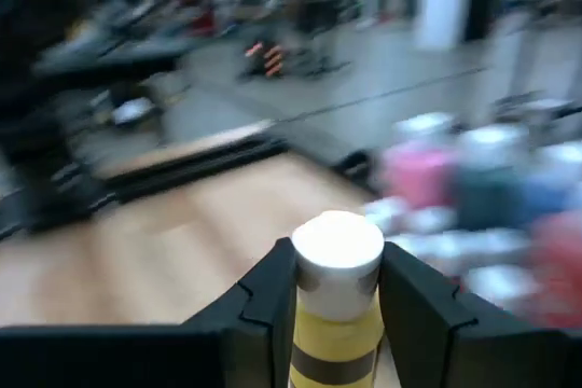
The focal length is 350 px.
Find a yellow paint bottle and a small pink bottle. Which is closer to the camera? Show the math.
Yellow paint bottle: pixel (337, 240), depth: about 9.9 cm
Small pink bottle: pixel (418, 160), depth: about 28.4 cm
Compare the depths: 9.9 < 28.4
Answer: yellow paint bottle
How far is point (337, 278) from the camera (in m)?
0.091
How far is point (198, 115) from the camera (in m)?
3.453
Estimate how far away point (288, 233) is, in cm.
43.8
